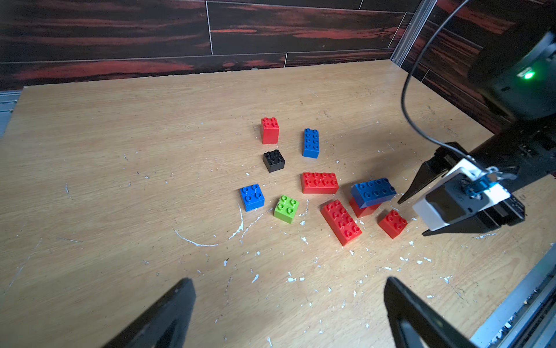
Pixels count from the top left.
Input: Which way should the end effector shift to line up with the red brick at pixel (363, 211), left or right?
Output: right
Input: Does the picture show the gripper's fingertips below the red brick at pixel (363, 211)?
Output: yes
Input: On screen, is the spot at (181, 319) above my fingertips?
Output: no
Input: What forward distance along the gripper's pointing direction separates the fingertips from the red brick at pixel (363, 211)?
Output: around 7.9 inches
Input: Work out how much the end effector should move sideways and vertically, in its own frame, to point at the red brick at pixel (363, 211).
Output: 5.2 inches right, 4.3 inches down
